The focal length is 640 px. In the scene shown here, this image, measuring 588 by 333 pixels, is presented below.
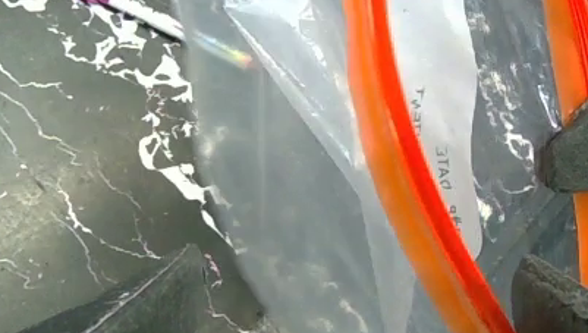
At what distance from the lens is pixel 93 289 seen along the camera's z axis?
0.351 m

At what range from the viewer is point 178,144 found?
395mm

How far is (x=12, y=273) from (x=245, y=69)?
18.6cm

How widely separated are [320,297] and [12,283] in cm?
17.5

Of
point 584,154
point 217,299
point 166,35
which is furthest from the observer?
point 166,35

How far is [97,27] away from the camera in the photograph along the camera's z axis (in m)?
0.394

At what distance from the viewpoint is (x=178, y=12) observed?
1.379ft

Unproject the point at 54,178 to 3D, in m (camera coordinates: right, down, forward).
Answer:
(-0.128, 0.007, 0.359)

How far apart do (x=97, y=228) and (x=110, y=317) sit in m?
0.270

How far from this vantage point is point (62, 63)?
14.90 inches

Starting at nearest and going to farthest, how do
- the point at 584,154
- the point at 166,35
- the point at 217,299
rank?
the point at 584,154 < the point at 217,299 < the point at 166,35

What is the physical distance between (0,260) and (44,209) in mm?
34

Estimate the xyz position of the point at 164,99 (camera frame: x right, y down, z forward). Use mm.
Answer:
(-77, -41, 399)

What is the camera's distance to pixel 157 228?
375mm

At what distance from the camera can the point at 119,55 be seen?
39.5cm

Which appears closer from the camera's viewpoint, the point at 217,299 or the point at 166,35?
the point at 217,299

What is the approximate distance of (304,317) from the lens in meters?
0.398

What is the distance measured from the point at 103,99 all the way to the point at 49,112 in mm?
31

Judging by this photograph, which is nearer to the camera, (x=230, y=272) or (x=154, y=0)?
(x=230, y=272)

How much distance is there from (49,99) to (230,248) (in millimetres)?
133

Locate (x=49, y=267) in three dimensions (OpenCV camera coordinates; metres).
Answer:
(-0.127, 0.053, 0.345)

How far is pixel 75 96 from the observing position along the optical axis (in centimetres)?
37.6
